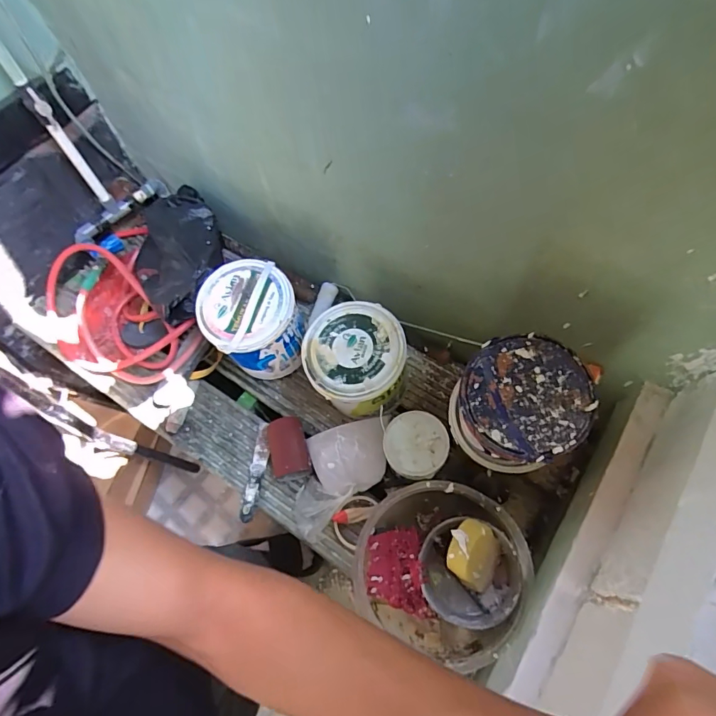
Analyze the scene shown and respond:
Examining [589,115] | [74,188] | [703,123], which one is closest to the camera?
[703,123]

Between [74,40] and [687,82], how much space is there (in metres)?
0.944

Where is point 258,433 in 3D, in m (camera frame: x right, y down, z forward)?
(-0.205, 0.156, 0.931)

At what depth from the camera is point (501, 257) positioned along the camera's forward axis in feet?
2.067

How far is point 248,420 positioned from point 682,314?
76.5 centimetres

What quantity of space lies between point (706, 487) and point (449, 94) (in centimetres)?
44.2

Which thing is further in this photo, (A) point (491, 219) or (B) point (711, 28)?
(A) point (491, 219)

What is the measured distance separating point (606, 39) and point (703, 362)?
39.5 cm

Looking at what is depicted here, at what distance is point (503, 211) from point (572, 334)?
0.226m

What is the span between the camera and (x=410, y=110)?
528 millimetres

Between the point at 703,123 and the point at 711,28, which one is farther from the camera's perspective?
the point at 703,123

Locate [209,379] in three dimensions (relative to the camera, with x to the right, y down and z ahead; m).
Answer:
(-0.324, 0.047, 0.985)

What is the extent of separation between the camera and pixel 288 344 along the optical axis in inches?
34.82

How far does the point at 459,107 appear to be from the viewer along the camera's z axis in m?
0.483

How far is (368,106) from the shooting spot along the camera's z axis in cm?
56.8

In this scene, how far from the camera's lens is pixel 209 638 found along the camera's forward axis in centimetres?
28.7

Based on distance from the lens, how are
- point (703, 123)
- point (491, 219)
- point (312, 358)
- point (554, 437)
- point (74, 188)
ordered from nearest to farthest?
point (703, 123) → point (554, 437) → point (491, 219) → point (312, 358) → point (74, 188)

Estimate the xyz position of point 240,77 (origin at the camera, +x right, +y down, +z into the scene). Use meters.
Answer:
(-0.168, -0.403, 0.646)

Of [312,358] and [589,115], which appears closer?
[589,115]

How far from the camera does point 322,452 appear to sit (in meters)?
0.819

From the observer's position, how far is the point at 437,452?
724 millimetres

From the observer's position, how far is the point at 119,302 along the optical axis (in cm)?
103.7

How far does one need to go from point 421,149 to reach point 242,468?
0.670m
